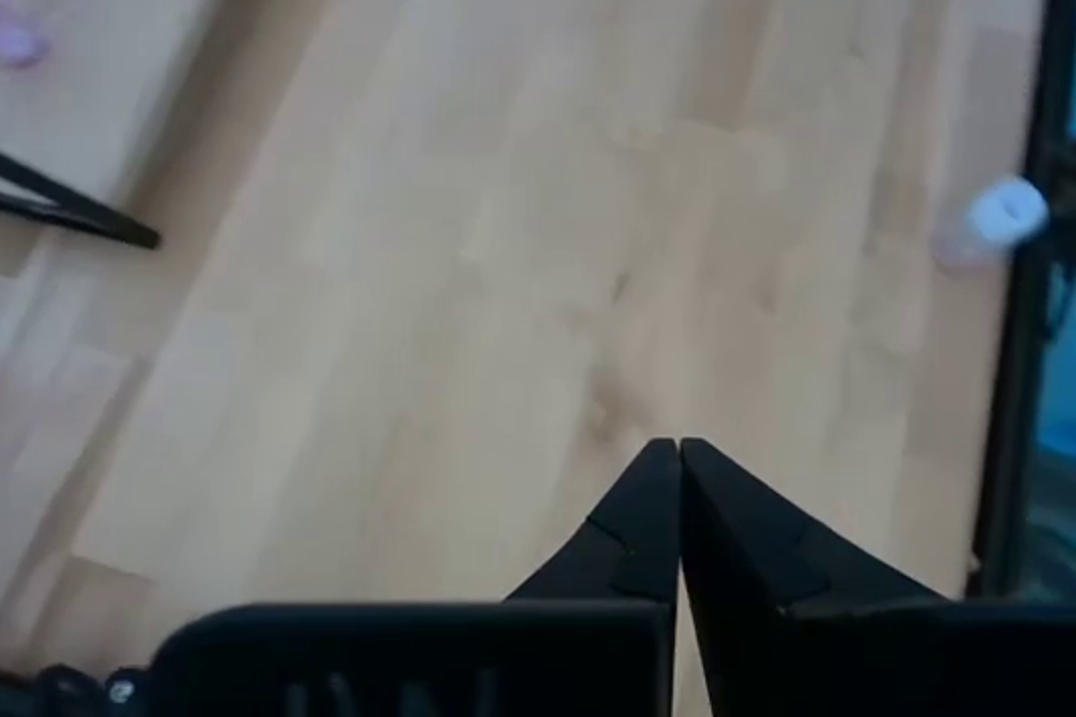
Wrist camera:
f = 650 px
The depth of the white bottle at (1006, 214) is 35.6 centimetres.
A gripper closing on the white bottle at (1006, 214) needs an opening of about 3.3 centimetres.
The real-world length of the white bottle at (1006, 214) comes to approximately 6.6 centimetres.
